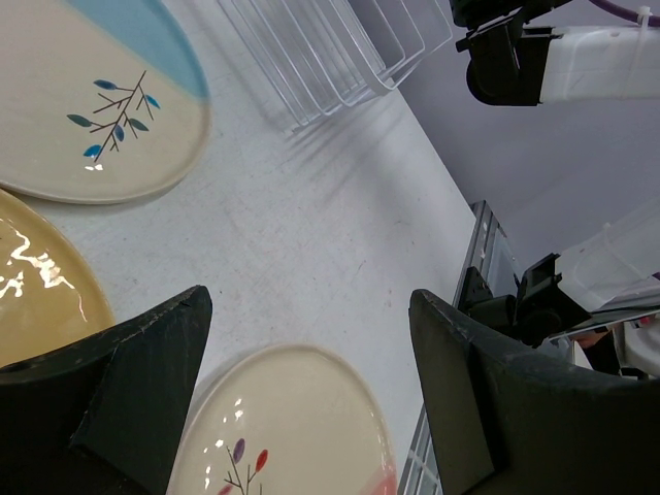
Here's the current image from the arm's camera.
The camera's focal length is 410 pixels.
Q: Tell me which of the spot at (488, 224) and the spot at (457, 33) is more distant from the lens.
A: the spot at (488, 224)
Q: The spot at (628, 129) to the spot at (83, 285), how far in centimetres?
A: 74.4 centimetres
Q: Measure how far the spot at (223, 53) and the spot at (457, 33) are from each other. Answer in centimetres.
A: 41.2 centimetres
